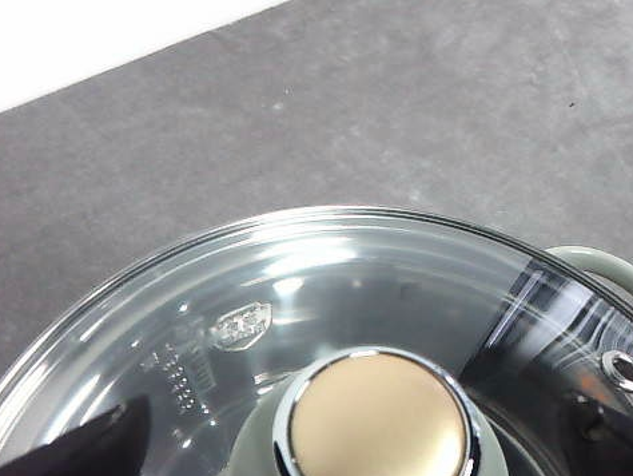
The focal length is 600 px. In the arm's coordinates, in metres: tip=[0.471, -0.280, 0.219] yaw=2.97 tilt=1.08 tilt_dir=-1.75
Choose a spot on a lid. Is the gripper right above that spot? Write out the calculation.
Lid: at (223, 314)
Going straight down, the gripper lands at: (356, 430)
Error right in the image ~ -0.050 m
Error up in the image ~ 0.080 m
Image right, in the arm's axes = (cos(yaw), sin(yaw)) = (cos(2.97), sin(2.97)) = (-0.985, 0.171)
Image up, in the arm's axes = (-sin(yaw), cos(yaw)) = (-0.171, -0.985)
Move = error right * image right + error up * image up = -0.050 * (-0.985, 0.171) + 0.080 * (-0.171, -0.985) = (0.036, -0.087) m
New position = tip + move = (0.471, -0.280) + (0.036, -0.087) = (0.507, -0.367) m
Distance to move = sqrt(0.036**2 + (-0.087)**2) = 0.094 m
Lined up (within 0.02 m)? 0.094 >= 0.02, so no
